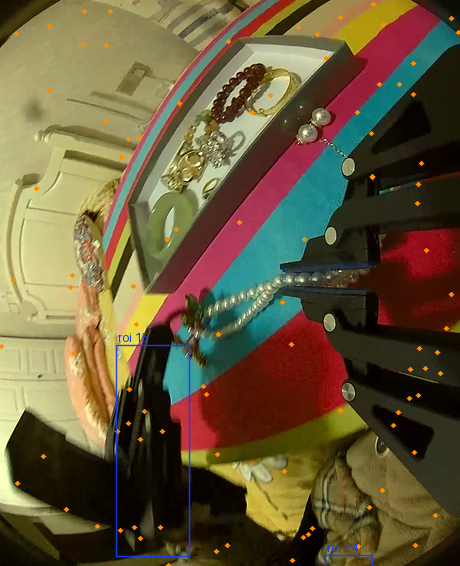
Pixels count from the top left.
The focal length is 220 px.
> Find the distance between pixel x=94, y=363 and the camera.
40.7 inches
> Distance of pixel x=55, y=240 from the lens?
40.6 inches
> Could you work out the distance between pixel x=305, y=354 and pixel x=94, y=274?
38.8 inches
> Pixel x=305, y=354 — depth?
5.1 inches
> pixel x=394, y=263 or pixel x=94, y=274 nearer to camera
pixel x=394, y=263
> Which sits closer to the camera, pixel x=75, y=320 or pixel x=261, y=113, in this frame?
pixel x=261, y=113
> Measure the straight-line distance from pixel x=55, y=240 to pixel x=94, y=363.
30.8 inches
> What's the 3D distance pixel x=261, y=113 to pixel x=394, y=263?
6.4 inches
